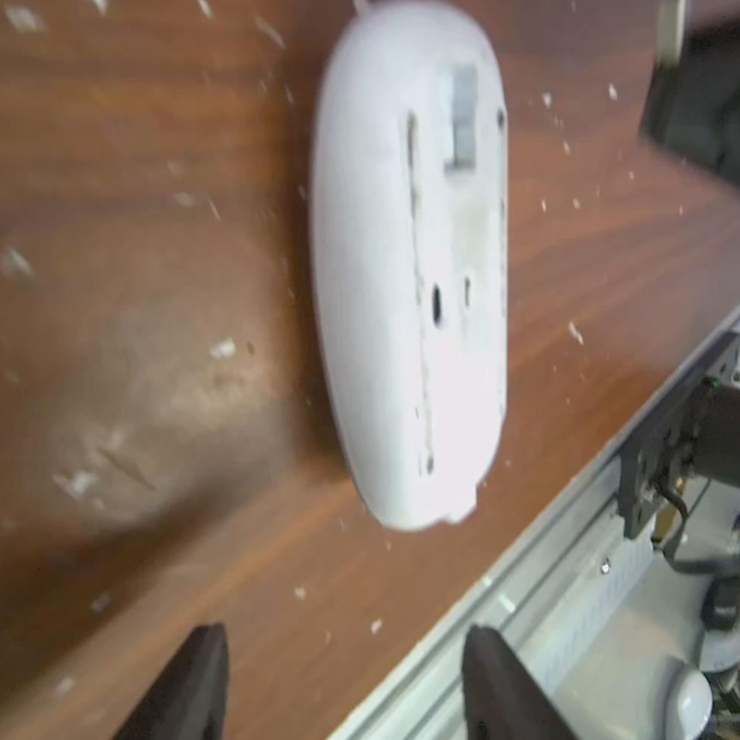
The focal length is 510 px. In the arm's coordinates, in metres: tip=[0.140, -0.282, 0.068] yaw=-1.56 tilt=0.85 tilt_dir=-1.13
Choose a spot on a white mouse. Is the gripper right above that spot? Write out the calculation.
White mouse: at (408, 165)
Spot straight below the gripper: (210, 532)
Error right in the picture ≈ 0.028 m
Error up in the picture ≈ 0.081 m
Picture right, in the arm's axes = (cos(yaw), sin(yaw)) = (cos(-1.56), sin(-1.56)) = (0.011, -1.000)
Picture up, in the arm's axes = (-sin(yaw), cos(yaw)) = (1.000, 0.011)
Move = error right · picture right + error up · picture up = 0.028 · (0.011, -1.000) + 0.081 · (1.000, 0.011) = (0.081, -0.027) m
Target = tip + move = (0.140, -0.282) + (0.081, -0.027) = (0.221, -0.309) m
Length of the move = √(0.081² + (-0.027)²) = 0.085 m
Lined up (within 0.02 m)? 0.085 ≥ 0.02, so no
